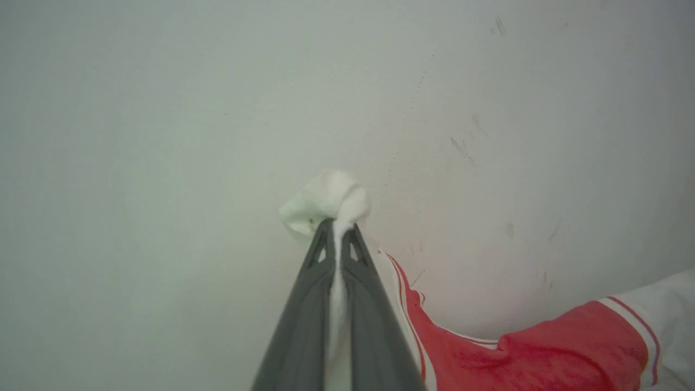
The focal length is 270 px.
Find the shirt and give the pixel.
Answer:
(564, 347)

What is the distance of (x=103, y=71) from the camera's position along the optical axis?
155mm

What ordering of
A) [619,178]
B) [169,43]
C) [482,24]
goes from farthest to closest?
[619,178] > [482,24] > [169,43]

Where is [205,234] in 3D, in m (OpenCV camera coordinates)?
(-0.101, 0.033, 0.194)

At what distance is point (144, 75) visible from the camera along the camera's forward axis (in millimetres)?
161

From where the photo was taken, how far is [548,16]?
0.21m

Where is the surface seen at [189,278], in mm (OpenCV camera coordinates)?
(-116, 67, 200)

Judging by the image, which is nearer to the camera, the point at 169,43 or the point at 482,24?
the point at 169,43

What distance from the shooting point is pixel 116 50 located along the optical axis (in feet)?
0.51

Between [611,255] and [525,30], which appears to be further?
[611,255]

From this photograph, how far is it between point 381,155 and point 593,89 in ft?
0.72

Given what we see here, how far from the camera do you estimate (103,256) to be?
183 millimetres

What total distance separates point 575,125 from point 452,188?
13.9cm

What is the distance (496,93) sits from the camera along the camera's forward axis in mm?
218

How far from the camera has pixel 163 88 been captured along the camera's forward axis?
0.17m

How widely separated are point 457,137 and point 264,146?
0.502ft

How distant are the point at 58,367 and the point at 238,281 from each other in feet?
0.52

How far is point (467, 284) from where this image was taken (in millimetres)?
259
